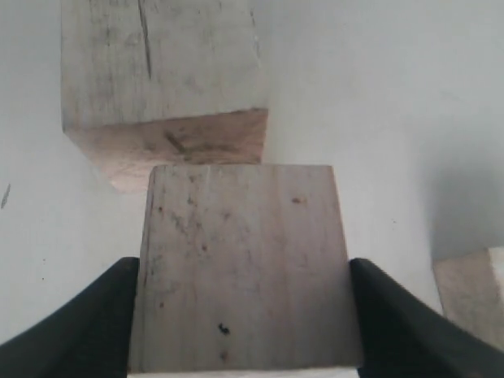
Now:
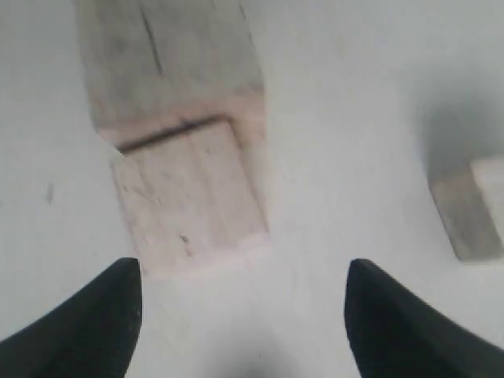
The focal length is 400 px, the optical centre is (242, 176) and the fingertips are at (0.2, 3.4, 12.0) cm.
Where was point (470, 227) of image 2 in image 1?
[478, 324]
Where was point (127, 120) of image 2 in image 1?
[104, 125]
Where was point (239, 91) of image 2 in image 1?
[240, 114]
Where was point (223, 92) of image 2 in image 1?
[221, 110]
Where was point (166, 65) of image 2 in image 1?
[157, 67]
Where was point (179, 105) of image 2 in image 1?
[167, 118]
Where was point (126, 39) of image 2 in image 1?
[115, 28]
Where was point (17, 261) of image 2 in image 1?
out of view
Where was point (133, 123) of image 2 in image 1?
[111, 131]
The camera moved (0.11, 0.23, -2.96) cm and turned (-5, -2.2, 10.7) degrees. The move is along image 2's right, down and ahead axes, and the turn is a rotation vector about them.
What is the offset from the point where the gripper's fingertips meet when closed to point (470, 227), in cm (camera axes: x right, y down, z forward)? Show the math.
Match in image 1: (478, 324)
Lens distortion: small
Without the rotation = (478, 324) rotated by (5, 2.2, -10.7) degrees = (514, 242)
Parallax in x = 514 - 470 = 44 px
Pixels from centre = 514 - 242 = 272 px
Depth = (focal length * move right - pixels from centre * move ahead) / parallax = (400 * 0.11 - 272 * (-2.96)) / 44 = (44 - (-805.12)) / 44 = 849.12 / 44 = 19.3 cm
Right of the camera ≈ 10.8 cm
Down from the camera ≈ 2.4 cm
From the fingertips = (right, down, depth) - fingertips = (10.8, 2.4, 19.3) - (0.2, 3.4, 12.0) = (10.6, -1.0, 7.3) cm
Between the fingers? no
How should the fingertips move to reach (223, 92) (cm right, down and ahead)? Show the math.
Match in image 1: (221, 110)
Lens distortion: small, but the parallax is too slight for a reliable depth
Depth by eye ≈ 17.6 cm
Right of the camera = (x - centre x) * depth / focal length = (223 - 242) * 17.6 / 400 = -0.8 cm
Down from the camera = (y - centre y) * depth / focal length = (92 - 176) * 17.6 / 400 = -3.7 cm
From the fingertips = (right, down, depth) - fingertips = (-0.8, -3.7, 17.6) - (0.2, 3.4, 12.0) = (-1.0, -7.1, 5.6) cm
Between the fingers? no
